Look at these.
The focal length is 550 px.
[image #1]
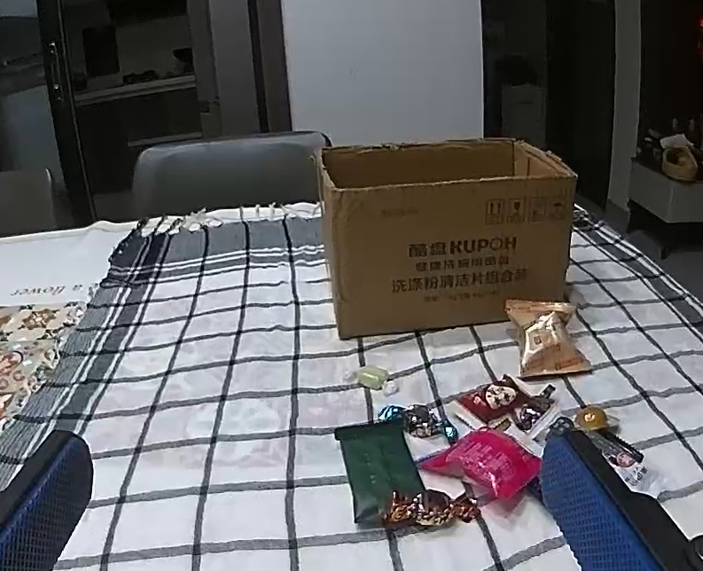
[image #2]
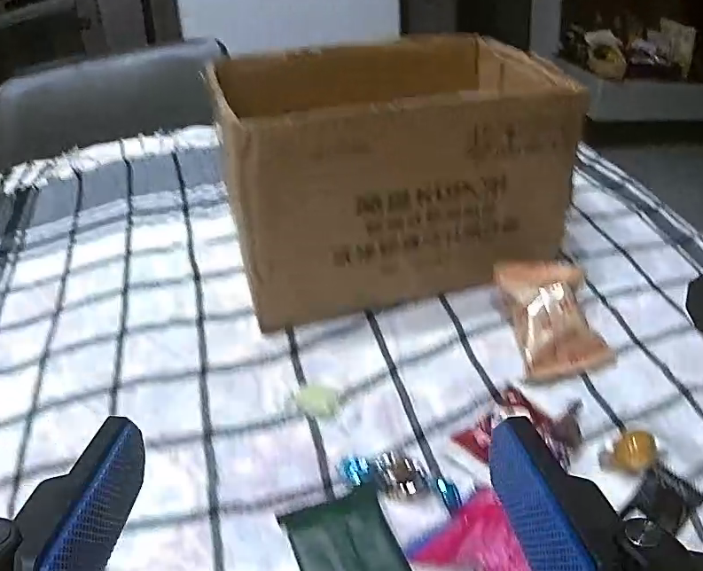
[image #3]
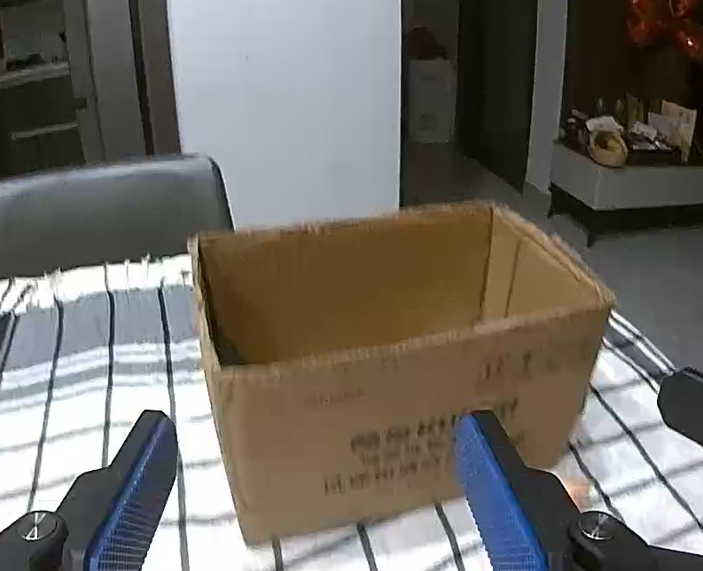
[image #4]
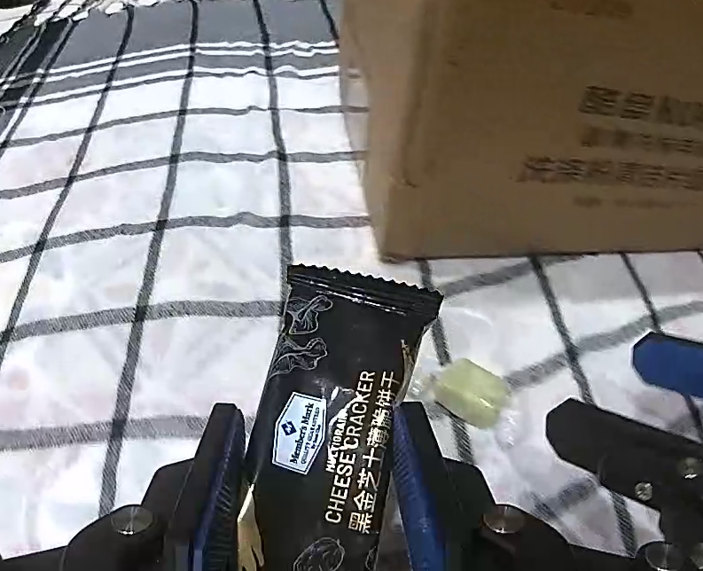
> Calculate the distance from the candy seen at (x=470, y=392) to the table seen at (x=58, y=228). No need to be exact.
201 mm
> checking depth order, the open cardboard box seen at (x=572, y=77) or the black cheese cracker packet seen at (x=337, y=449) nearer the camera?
the black cheese cracker packet
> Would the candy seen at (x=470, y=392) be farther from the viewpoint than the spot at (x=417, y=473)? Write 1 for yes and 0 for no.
1
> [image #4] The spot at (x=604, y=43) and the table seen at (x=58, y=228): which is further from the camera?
the table seen at (x=58, y=228)
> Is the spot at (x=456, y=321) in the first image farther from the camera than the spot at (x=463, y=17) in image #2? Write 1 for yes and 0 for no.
0
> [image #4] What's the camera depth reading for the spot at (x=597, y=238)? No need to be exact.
241 mm
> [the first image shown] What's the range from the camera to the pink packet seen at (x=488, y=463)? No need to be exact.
324 mm
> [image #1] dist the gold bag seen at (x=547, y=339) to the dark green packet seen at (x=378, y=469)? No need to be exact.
195 mm
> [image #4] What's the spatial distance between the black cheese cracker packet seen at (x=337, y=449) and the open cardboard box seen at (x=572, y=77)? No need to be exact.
145 mm
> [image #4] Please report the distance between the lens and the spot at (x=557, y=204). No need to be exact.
219 mm
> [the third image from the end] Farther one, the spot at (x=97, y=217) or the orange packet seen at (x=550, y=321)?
the spot at (x=97, y=217)
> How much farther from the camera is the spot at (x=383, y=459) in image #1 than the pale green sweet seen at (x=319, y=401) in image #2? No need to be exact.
55 mm
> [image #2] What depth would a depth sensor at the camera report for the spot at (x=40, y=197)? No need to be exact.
546 mm
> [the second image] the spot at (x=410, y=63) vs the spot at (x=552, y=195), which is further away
the spot at (x=410, y=63)
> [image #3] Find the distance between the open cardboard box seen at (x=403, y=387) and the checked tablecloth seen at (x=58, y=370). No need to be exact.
359 mm
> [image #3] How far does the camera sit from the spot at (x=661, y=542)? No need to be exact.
298 mm
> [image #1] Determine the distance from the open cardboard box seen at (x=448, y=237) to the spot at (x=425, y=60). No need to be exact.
1205 mm
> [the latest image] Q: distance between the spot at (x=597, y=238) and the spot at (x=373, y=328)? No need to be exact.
160 mm
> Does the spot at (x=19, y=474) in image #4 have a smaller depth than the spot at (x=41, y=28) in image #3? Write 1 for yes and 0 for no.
1
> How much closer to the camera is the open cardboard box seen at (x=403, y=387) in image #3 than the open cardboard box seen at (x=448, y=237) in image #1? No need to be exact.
206 mm
